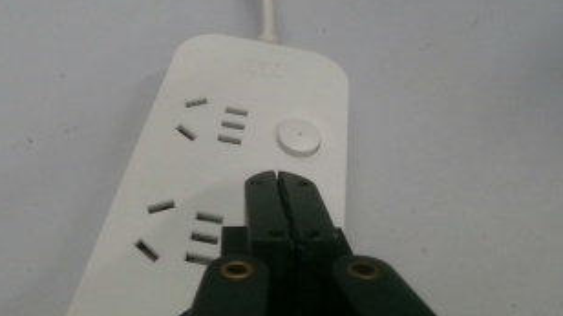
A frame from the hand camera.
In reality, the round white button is 0.014 metres wide.
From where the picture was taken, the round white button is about 0.127 metres away.
